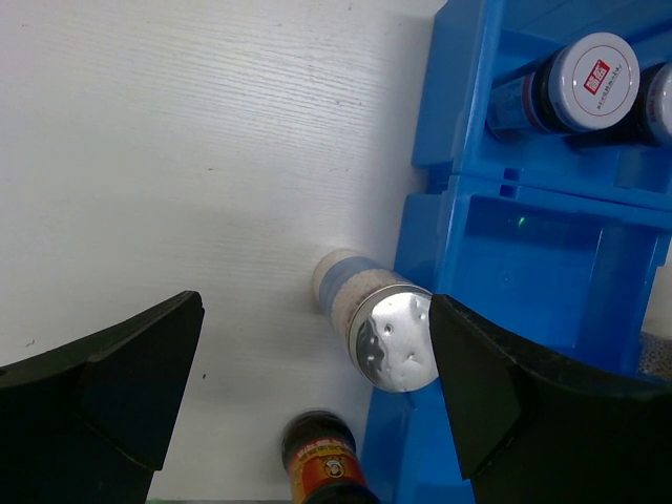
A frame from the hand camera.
Could you estimate how far the bottle near column 582, row 88 is from the camera, in mm? Answer in a sentence. -> In this image, the depth of the bottle near column 582, row 88 is roughly 268 mm.
For a two-finger grasp, how wide is the bottle near column 582, row 88, in mm? Answer in a sentence. -> The true width of the bottle near column 582, row 88 is 56 mm.
From this vantage point, how far off is the blue label, in mm? Answer in a sentence. -> The blue label is at a depth of 294 mm.
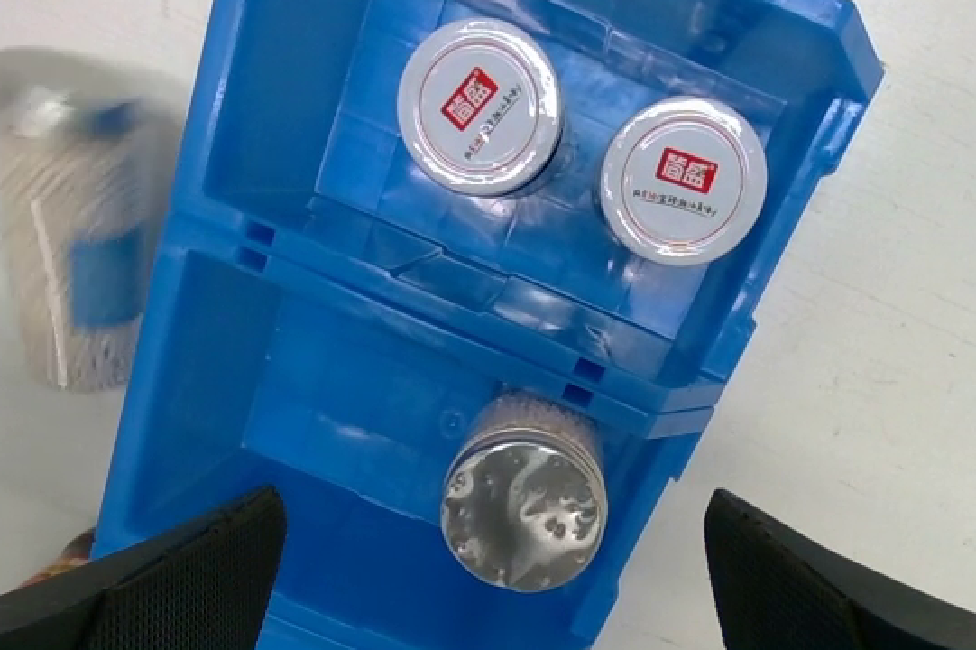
Could you estimate how far the bottle near column 684, row 168 is from the camera, in mm? Answer in a sentence. -> In this image, the depth of the bottle near column 684, row 168 is roughly 258 mm.
